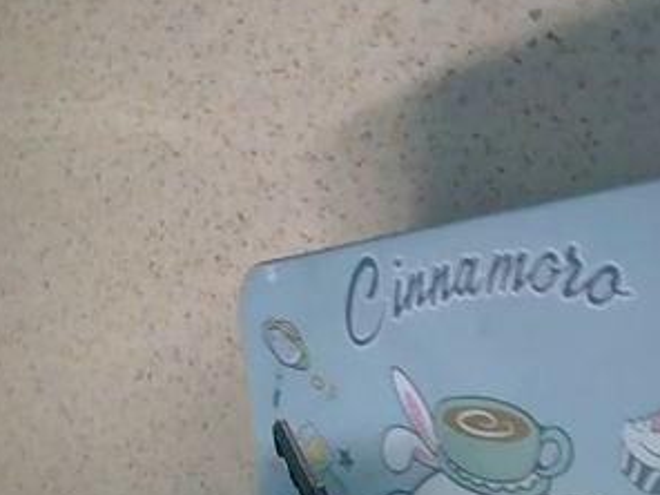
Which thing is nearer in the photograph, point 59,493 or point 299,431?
point 299,431

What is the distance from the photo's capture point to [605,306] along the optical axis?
0.570 ft

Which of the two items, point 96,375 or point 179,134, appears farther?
point 96,375

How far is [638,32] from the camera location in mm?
247

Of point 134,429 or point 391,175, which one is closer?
point 391,175

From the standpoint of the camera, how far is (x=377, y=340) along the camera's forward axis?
0.222 meters

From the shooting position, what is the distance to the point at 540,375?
0.186 metres

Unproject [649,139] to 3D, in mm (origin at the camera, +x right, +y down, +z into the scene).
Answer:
(91, -31, 246)

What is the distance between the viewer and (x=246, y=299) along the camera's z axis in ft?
0.856

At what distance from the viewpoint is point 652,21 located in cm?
24.4

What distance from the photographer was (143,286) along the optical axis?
459mm

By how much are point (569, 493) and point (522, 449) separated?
0.014 metres

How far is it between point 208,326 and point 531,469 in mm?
248

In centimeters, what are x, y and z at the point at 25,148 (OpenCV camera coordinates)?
(-19.7, -6.4, 56.7)

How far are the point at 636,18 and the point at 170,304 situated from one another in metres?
0.271

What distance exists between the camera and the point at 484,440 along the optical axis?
198 millimetres

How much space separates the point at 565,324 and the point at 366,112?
0.551 ft
